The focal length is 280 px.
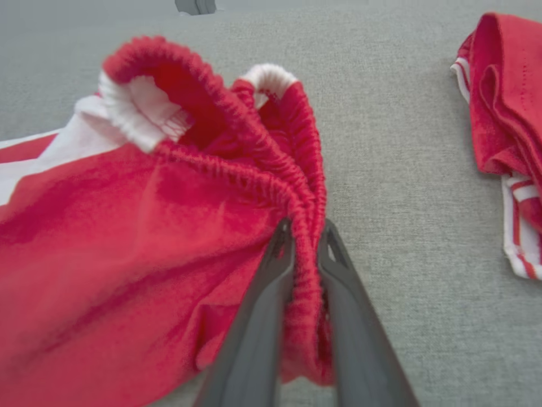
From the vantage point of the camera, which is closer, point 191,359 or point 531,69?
point 191,359

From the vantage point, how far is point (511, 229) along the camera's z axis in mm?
128

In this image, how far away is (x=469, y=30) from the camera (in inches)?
8.44

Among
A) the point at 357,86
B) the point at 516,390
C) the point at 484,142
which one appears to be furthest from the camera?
the point at 357,86

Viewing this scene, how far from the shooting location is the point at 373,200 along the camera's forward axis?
148mm

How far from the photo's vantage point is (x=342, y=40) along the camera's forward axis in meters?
0.22

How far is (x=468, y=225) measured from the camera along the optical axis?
0.439 feet

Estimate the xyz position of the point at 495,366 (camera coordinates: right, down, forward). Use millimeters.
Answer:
(94, 69, 107)

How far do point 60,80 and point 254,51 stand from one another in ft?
0.55

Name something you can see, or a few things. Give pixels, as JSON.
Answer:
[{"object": "red garment", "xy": [77, 254]}]

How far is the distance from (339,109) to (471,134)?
0.08 meters

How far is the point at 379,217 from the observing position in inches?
5.61

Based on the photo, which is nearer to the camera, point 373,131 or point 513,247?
point 513,247

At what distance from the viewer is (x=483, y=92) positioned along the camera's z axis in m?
0.15

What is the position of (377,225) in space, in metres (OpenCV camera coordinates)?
(0.055, 0.012, 0.141)

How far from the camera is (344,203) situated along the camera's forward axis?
0.15 metres

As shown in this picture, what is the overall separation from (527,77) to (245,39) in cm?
20.5

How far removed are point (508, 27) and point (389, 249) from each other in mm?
138
